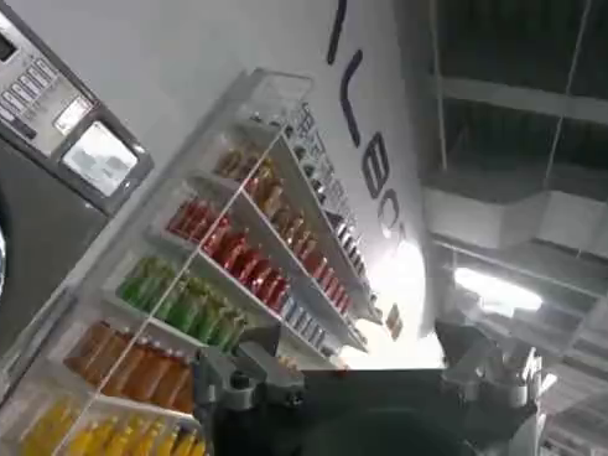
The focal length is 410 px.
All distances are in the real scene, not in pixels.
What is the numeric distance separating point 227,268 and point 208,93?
2.573 feet

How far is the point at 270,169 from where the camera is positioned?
189.8 cm

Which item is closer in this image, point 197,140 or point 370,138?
point 197,140

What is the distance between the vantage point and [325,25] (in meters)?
2.379

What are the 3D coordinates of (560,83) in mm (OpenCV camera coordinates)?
(2027, -1142, 3066)

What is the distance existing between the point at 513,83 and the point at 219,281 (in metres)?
2.879

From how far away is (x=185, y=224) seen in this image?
70.58 inches

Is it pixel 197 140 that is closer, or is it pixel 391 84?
pixel 197 140

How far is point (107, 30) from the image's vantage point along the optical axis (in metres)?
1.445

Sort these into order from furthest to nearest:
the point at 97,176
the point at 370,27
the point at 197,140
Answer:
the point at 370,27 > the point at 197,140 > the point at 97,176

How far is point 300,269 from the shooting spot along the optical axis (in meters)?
2.385

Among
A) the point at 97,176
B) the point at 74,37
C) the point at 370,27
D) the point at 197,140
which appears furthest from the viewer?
the point at 370,27

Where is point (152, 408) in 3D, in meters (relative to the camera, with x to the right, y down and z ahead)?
(-0.632, 0.759, 1.770)

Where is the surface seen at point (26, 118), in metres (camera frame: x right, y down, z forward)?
(-0.376, -0.149, 0.596)

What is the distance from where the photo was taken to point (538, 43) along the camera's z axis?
333.0cm

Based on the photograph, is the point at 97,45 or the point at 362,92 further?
the point at 362,92

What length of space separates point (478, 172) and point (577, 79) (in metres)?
1.475

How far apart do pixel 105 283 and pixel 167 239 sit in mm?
290

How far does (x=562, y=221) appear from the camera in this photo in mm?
4186

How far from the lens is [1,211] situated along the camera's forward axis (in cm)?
61.1

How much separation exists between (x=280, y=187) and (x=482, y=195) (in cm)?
299.6

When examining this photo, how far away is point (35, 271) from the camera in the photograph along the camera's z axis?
2.202ft

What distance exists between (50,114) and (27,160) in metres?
0.072
